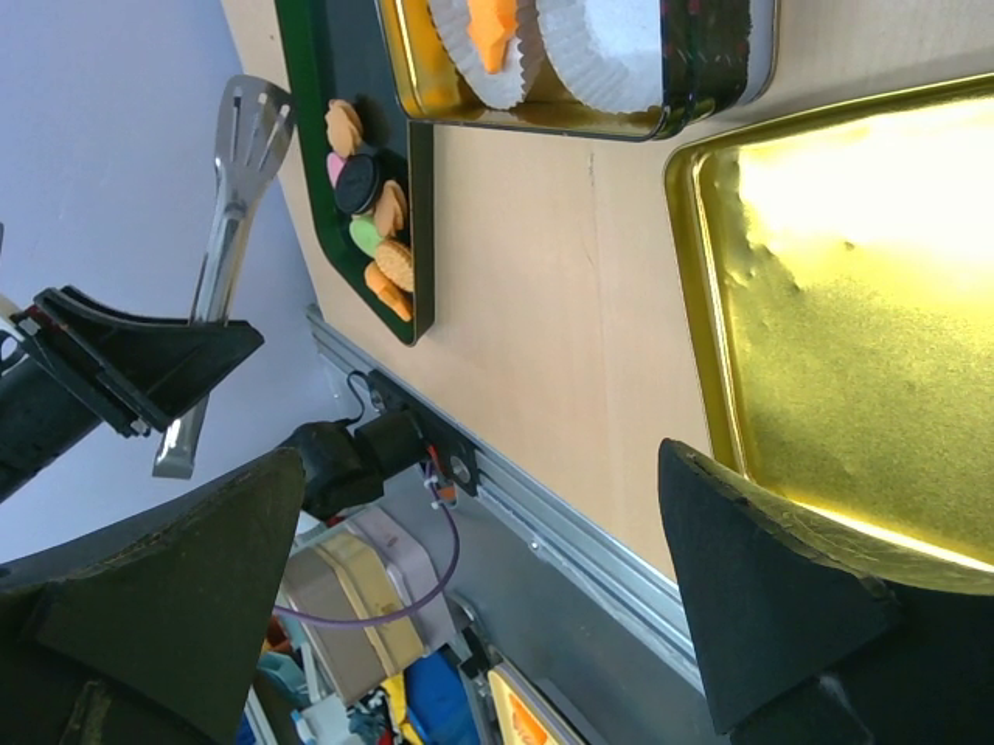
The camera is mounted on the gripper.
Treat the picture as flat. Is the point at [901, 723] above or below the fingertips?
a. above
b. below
b
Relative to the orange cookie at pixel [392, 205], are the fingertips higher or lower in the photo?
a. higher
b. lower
b
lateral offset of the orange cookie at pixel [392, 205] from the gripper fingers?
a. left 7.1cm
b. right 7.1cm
a
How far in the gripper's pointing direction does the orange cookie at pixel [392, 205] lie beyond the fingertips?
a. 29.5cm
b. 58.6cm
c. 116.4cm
a
